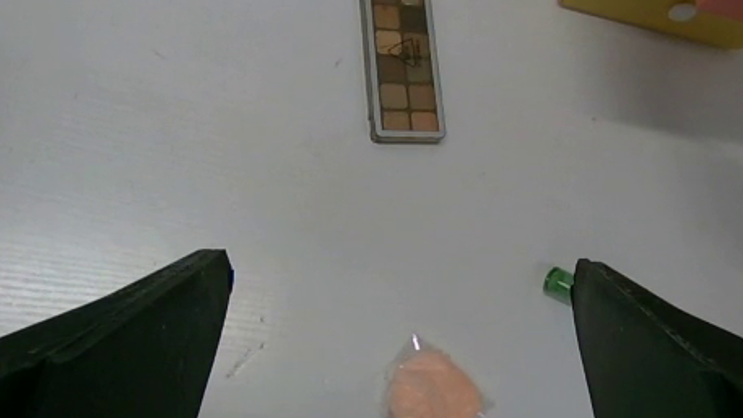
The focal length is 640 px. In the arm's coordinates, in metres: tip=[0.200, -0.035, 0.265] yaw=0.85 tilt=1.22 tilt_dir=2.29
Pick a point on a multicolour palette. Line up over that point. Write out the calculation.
Multicolour palette: at (407, 111)
Going straight down, the gripper lands at: (273, 350)
Gap right in the image ≈ 0.077 m
Gap up in the image ≈ 0.165 m
Image right, in the arm's axes = (cos(yaw), sin(yaw)) = (cos(0.85), sin(0.85)) = (0.660, 0.751)
Image up, in the arm's axes = (-sin(yaw), cos(yaw)) = (-0.751, 0.660)
Move = gap right × image right + gap up × image up = 0.077 × (0.660, 0.751) + 0.165 × (-0.751, 0.660) = (-0.073, 0.167) m
New position = tip + move = (0.200, -0.035) + (-0.073, 0.167) = (0.127, 0.132) m
Length of the move = √((-0.073)² + 0.167²) = 0.182 m
Lined up to begin with (within 0.02 m)? 0.182 ≥ 0.02, so no
